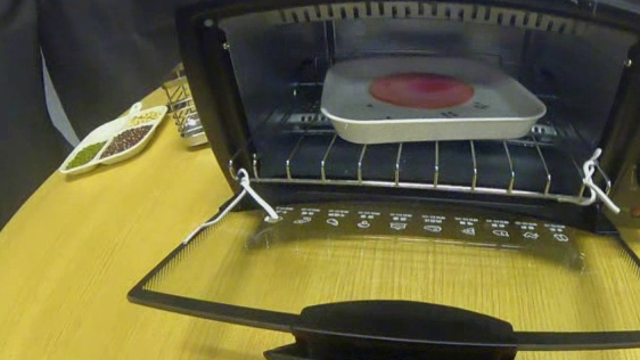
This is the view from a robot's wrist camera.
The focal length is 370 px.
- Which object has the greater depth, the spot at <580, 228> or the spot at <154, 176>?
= spot at <154, 176>
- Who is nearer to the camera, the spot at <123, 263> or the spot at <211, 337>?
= spot at <211, 337>
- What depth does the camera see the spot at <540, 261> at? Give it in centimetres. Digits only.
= 20.0
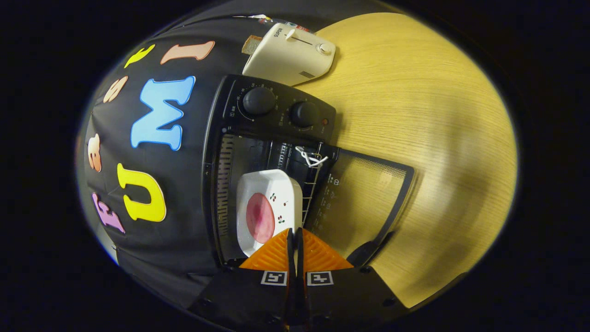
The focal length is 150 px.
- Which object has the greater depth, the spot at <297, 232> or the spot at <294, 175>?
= spot at <294, 175>
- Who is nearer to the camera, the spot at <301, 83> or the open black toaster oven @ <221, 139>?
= open black toaster oven @ <221, 139>
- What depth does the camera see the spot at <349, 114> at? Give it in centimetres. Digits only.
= 19.6
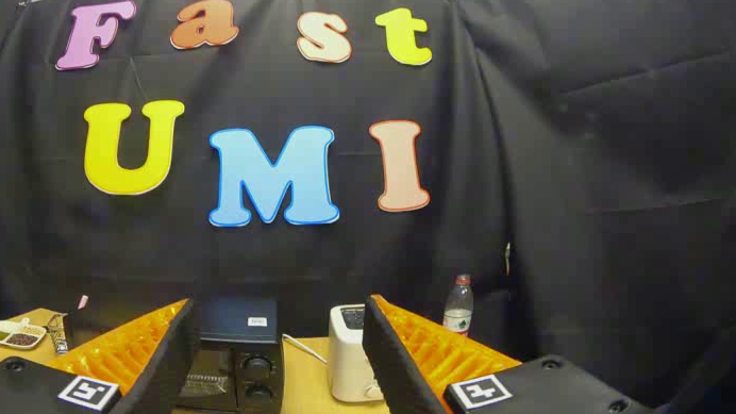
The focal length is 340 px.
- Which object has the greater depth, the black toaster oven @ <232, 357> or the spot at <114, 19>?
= spot at <114, 19>
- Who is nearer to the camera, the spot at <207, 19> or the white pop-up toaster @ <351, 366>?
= white pop-up toaster @ <351, 366>
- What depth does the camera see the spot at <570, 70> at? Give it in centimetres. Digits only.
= 76.9
